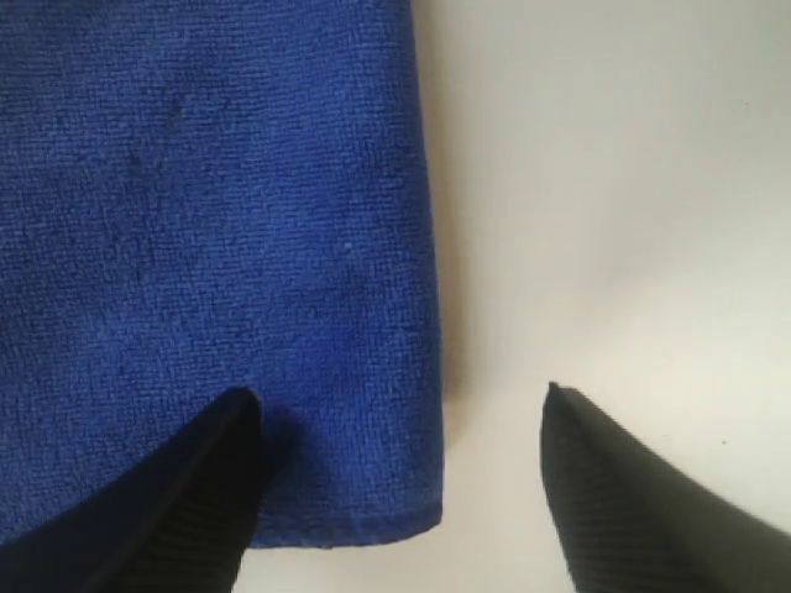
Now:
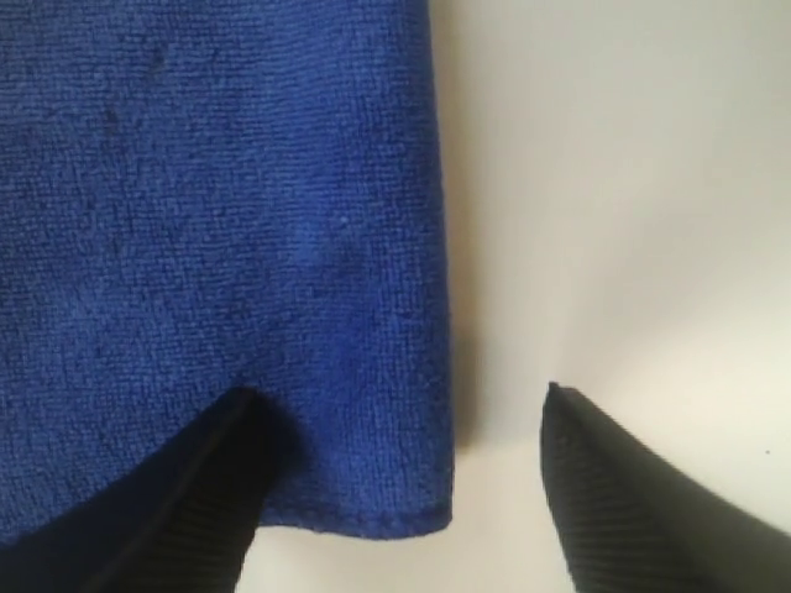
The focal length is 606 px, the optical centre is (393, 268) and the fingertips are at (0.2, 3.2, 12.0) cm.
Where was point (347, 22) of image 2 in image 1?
[349, 75]
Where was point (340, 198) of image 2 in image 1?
[344, 226]
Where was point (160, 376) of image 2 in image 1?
[177, 390]
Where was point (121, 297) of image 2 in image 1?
[143, 319]
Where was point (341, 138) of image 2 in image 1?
[345, 174]
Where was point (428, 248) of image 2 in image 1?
[425, 268]
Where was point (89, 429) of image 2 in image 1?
[113, 441]
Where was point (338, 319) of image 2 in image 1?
[338, 338]
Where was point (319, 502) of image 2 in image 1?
[326, 518]
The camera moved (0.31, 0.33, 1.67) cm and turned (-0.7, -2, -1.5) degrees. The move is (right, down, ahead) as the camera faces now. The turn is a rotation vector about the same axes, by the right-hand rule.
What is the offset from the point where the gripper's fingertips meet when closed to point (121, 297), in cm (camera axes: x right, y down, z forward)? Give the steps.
Same point in image 1: (143, 319)
Lens distortion: small
With the camera's turn undone = (143, 319) rotated by (0.7, 2, 1.5) degrees = (166, 305)
Disparity in x = 166 - 121 = 45 px
Pixels from centre = 166 - 393 = -227 px
Depth = (focal length * move right - pixels from centre * move ahead) / disparity = (606 * 0.31 - (-227) * 1.67) / 45 = (187.86 - (-379.09)) / 45 = 566.95 / 45 = 12.6 cm
Right of the camera = (x - centre x) * depth / focal length = (121 - 393) * 12.6 / 606 = -5.7 cm
Down from the camera = (y - centre y) * depth / focal length = (297 - 268) * 12.6 / 606 = 0.6 cm
Offset = (right, down, depth) - fingertips = (-5.7, 0.6, 12.6) - (0.2, 3.2, 12.0) = (-5.9, -2.6, 0.6) cm
Between the fingers? no
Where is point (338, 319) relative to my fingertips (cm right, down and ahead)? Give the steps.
Same point in image 1: (338, 338)
Lens distortion: small
With the camera's turn undone = (338, 338) rotated by (0.7, 2, 1.5) degrees = (358, 329)
Disparity in x = 358 - 338 = 20 px
Pixels from centre = 358 - 393 = -35 px
Depth = (focal length * move right - pixels from centre * move ahead) / disparity = (606 * 0.31 - (-35) * 1.67) / 20 = (187.86 - (-58.45)) / 20 = 246.31 / 20 = 12.3 cm
Right of the camera = (x - centre x) * depth / focal length = (338 - 393) * 12.3 / 606 = -1.1 cm
Down from the camera = (y - centre y) * depth / focal length = (319 - 268) * 12.3 / 606 = 1.0 cm
Offset = (right, down, depth) - fingertips = (-1.1, 1.0, 12.3) - (0.2, 3.2, 12.0) = (-1.3, -2.2, 0.3) cm
Between the fingers? no
